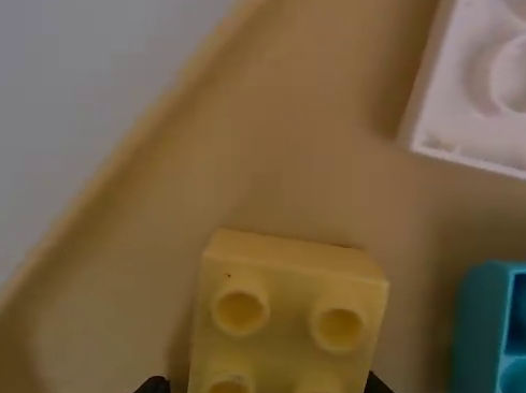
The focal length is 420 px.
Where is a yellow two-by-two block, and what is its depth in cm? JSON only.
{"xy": [286, 337], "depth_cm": 7.2}
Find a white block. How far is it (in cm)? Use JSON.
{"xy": [517, 84], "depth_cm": 6.8}
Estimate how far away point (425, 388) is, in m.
0.10
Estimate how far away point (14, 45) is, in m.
0.09
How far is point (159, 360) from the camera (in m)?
0.10
